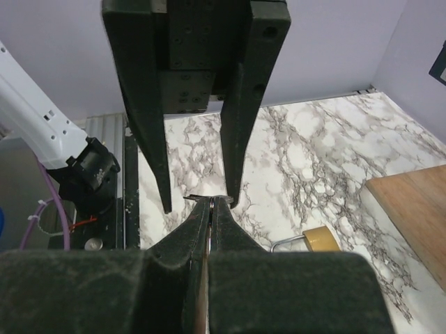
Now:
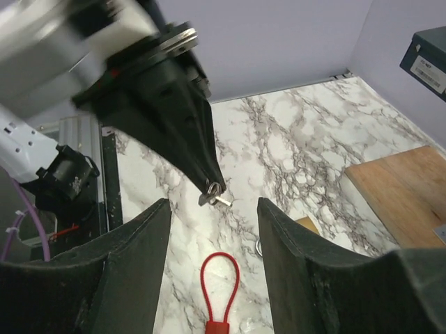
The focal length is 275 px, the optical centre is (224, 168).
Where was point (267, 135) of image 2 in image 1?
[287, 144]
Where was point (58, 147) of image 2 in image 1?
[87, 139]
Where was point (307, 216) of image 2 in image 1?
[325, 226]
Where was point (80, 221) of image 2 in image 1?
[98, 214]
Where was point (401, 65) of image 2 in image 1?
[430, 72]
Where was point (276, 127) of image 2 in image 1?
[296, 137]
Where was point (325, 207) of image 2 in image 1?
[344, 218]
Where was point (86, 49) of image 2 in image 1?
moved
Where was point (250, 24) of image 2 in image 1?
hidden
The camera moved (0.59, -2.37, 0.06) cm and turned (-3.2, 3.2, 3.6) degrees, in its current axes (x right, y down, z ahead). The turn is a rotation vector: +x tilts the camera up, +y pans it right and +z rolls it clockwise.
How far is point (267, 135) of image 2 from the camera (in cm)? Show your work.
Same point in image 1: (287, 144)
Lens distortion: small
With the camera's turn undone = (287, 144) rotated by (3.2, -3.2, -3.6) degrees = (269, 125)
Disparity in y = 125 − 135 = -10 px
Pixels from centre = 125 − 168 = -43 px
Depth = (focal length × move down − pixels from centre × move ahead) / disparity = (275 × (-2.37) − (-43) × 0.06) / (-10) = (-651.75 − (-2.58)) / (-10) = -649.17 / (-10) = 64.9 cm
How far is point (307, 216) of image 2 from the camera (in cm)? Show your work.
Same point in image 1: (325, 226)
Lens distortion: small
With the camera's turn undone = (325, 226) rotated by (3.2, -3.2, -3.6) degrees = (310, 203)
Disparity in y = 203 − 216 = -13 px
Pixels from centre = 203 − 168 = 35 px
Depth = (focal length × move down − pixels from centre × move ahead) / disparity = (275 × (-2.37) − 35 × 0.06) / (-13) = (-651.75 − 2.1) / (-13) = -653.85 / (-13) = 50.3 cm
